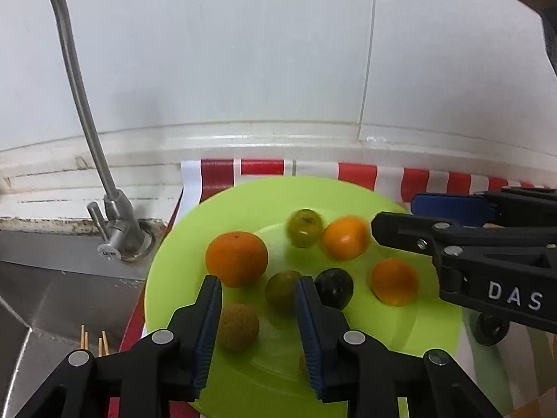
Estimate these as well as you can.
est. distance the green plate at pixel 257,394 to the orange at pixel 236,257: 84mm.
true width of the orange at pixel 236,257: 41mm.
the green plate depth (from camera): 132mm.
